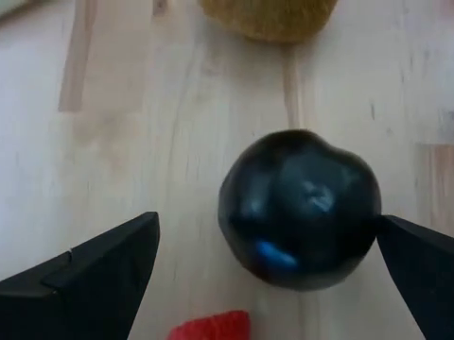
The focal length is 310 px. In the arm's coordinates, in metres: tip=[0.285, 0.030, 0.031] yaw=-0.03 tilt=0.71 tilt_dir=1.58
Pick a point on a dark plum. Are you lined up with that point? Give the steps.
Dark plum: at (300, 210)
Spot straight below the gripper: (270, 226)
Offset right in the image: about 0.007 m
Offset up in the image: about -0.001 m
Image right, in the arm's axes = (cos(yaw), sin(yaw)) = (cos(-0.03), sin(-0.03)) = (1.000, -0.030)
Image up, in the arm's axes = (-sin(yaw), cos(yaw)) = (0.030, 1.000)
Move = offset right * image right + offset up * image up = 0.007 * (1.000, -0.030) + (-0.001) * (0.030, 1.000) = (0.007, -0.001) m
Target = tip + move = (0.285, 0.030) + (0.007, -0.001) = (0.292, 0.029) m
Distance to move = sqrt(0.007^2 + (-0.001)^2) = 0.007 m
Lined up (within 0.02 m)? 0.007 < 0.02, so yes
